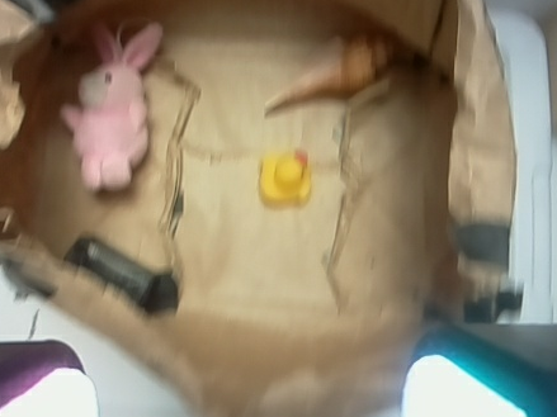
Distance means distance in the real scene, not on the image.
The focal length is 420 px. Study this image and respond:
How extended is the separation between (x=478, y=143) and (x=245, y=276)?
154 mm

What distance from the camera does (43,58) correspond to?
0.797ft

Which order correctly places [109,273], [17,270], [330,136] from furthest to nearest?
[330,136]
[109,273]
[17,270]

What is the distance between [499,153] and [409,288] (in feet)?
0.41

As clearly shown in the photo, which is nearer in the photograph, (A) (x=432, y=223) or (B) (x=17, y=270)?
(B) (x=17, y=270)

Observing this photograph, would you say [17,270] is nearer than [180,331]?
Yes

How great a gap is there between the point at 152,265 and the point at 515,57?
0.940ft

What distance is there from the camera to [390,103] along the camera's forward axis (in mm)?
283

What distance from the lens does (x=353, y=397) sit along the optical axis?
14.7cm

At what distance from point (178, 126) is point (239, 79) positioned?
0.05 meters

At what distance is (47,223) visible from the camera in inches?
9.91

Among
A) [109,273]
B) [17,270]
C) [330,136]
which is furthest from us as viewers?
[330,136]

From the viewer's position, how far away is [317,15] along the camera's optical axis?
0.27 meters

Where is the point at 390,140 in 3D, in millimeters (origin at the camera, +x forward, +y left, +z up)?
(282, -73, 45)

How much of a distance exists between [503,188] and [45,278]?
168 mm

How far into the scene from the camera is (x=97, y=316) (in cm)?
13.2

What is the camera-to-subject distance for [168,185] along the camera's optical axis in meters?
0.26

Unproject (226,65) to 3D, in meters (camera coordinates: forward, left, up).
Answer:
(0.279, 0.034, 0.096)

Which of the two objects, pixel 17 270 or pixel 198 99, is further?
pixel 198 99

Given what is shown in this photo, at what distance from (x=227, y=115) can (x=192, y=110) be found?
0.078 ft

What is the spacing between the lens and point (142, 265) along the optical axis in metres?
0.25

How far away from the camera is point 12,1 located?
0.16 m

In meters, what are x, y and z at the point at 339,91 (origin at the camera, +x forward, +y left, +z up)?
(0.271, -0.039, 0.074)
